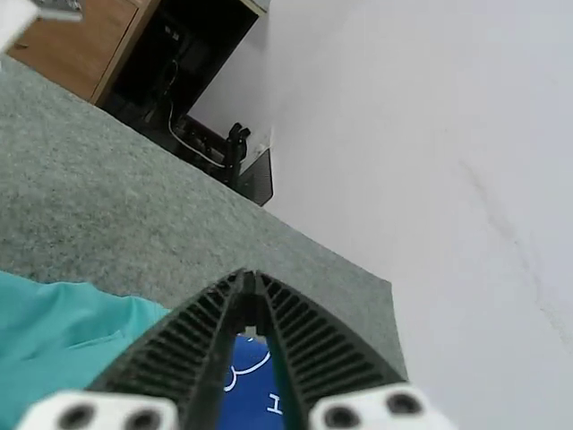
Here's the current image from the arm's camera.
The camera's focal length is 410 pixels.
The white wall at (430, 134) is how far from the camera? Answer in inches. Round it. ~35 inches
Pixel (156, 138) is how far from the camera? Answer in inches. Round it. ~66 inches
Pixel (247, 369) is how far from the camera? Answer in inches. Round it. ~16 inches
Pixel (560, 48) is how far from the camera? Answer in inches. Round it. ~27 inches
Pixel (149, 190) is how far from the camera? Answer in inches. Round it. ~20 inches
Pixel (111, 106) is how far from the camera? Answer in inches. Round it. ~64 inches
